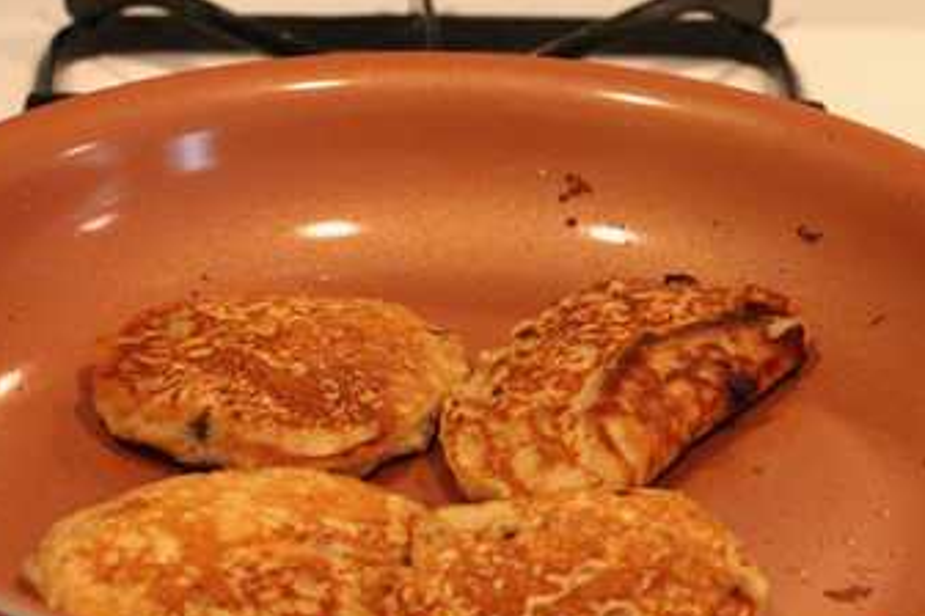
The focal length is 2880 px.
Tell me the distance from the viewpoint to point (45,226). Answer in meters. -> ~0.769 m
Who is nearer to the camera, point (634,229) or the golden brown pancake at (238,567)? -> the golden brown pancake at (238,567)
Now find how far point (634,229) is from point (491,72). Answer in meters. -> ~0.059 m
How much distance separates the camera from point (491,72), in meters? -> ~0.797 m
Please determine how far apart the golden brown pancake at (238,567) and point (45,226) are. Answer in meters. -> ~0.156 m
